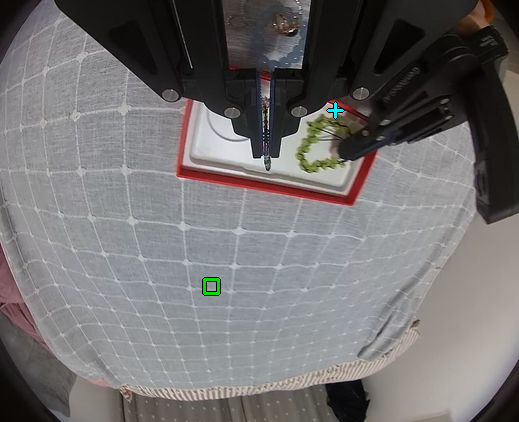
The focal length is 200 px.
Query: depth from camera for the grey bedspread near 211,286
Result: Approximately 356 mm
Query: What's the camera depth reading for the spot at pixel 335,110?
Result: Approximately 183 mm
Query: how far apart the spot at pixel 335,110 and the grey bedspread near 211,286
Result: Approximately 359 mm
